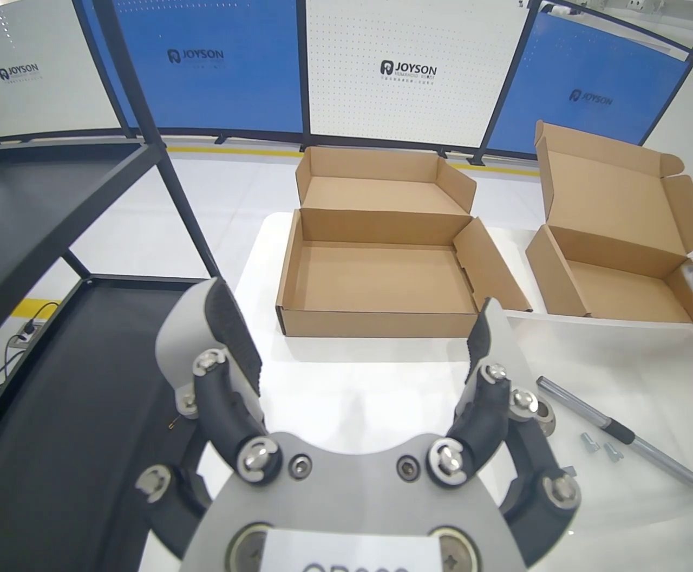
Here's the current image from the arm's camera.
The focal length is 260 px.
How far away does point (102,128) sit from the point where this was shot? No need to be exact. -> 184 cm or so.
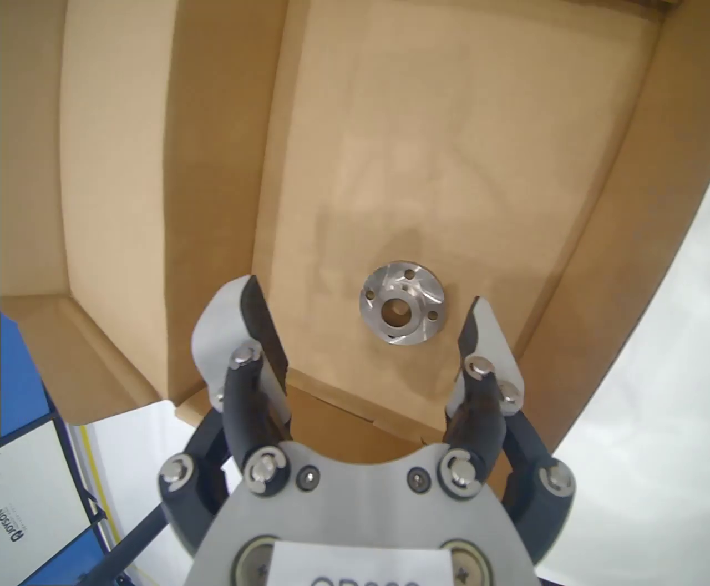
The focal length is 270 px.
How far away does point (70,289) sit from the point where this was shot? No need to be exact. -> 22 cm or so.
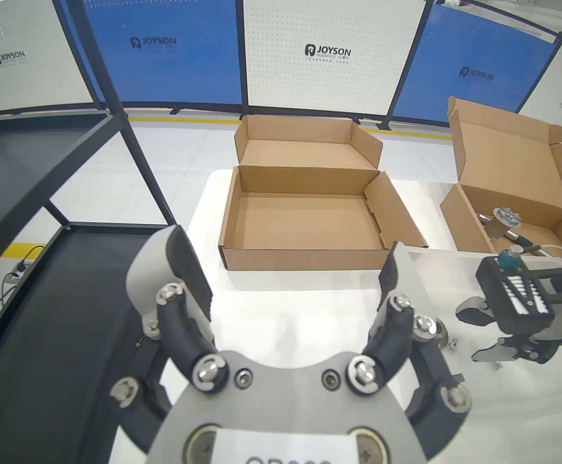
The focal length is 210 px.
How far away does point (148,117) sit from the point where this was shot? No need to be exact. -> 192 cm or so.
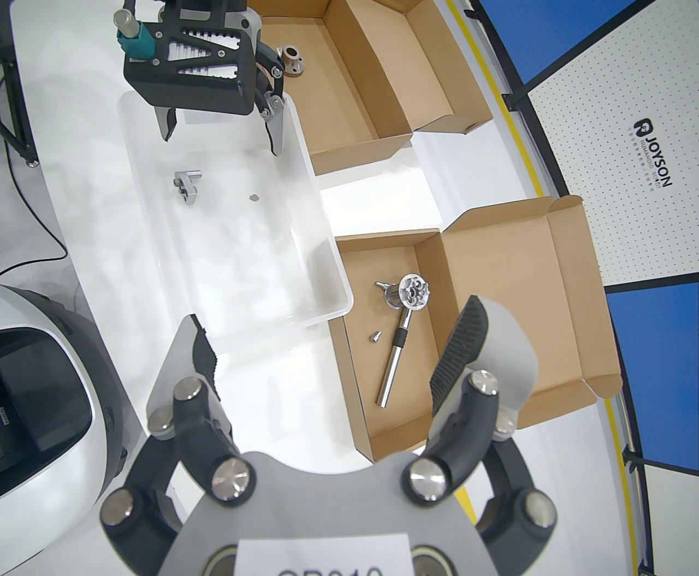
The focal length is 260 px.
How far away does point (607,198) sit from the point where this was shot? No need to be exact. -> 127 cm or so.
